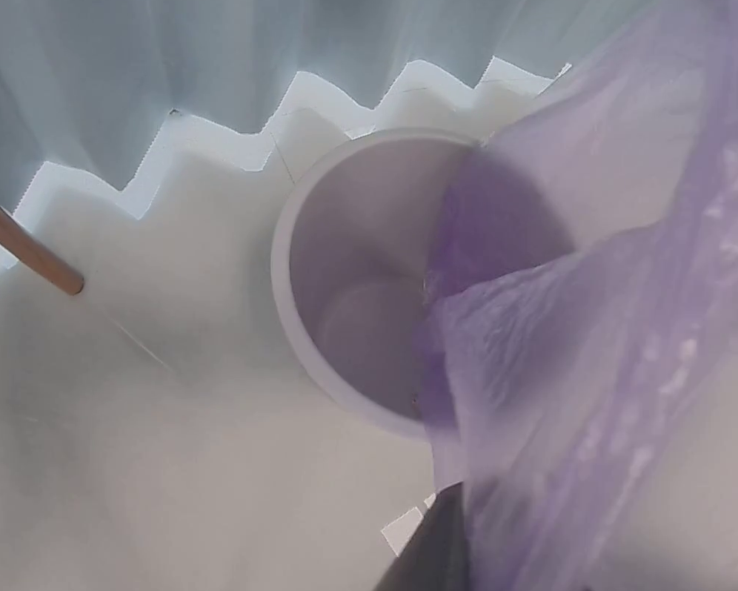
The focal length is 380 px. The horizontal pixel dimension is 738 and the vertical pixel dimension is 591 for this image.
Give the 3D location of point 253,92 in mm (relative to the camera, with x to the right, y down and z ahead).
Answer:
(-154, -249, 450)

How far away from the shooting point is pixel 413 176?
353 millimetres

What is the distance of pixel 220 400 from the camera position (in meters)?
0.429

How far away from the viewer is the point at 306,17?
1.544 feet

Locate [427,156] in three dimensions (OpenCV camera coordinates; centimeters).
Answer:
(4.9, -12.3, 32.3)

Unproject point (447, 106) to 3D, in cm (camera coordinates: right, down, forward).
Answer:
(13.7, -36.2, 67.1)

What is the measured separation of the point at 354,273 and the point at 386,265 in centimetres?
4.2

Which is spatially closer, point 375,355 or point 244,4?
point 244,4

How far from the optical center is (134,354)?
0.429 metres

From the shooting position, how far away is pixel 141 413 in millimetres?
409

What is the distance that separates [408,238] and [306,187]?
0.209 metres

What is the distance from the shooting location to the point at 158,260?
0.470m

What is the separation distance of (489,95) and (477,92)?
0.028 meters

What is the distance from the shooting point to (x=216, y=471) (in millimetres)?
403

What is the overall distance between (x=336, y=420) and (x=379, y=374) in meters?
0.080

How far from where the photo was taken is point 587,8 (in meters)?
0.538

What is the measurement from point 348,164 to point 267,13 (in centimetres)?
27.1

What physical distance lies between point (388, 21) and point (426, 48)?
0.602ft

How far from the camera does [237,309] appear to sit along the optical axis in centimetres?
46.5

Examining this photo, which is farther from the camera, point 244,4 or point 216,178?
point 216,178

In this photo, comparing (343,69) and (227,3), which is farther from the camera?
(343,69)
